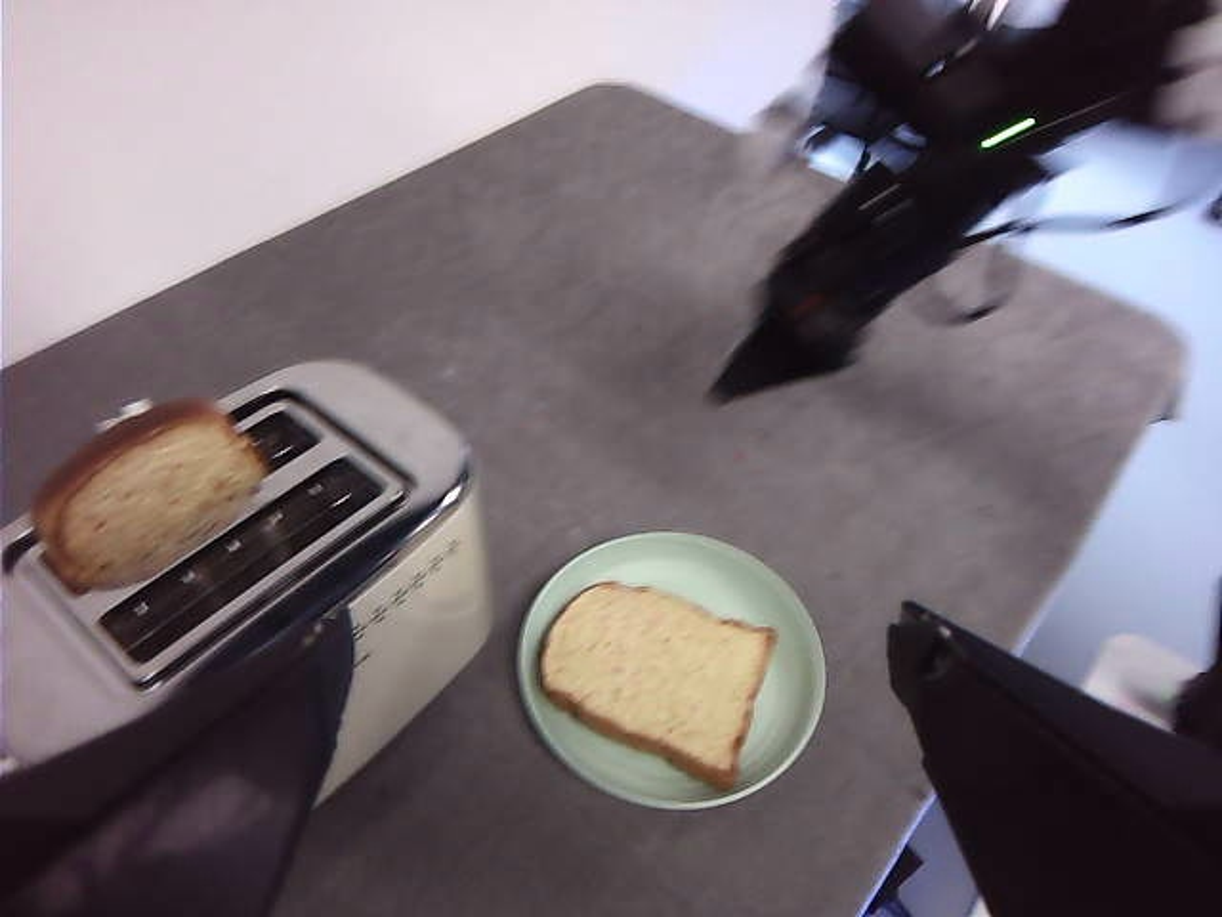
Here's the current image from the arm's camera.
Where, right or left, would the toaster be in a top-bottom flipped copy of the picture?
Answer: left
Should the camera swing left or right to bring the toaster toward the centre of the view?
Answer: left
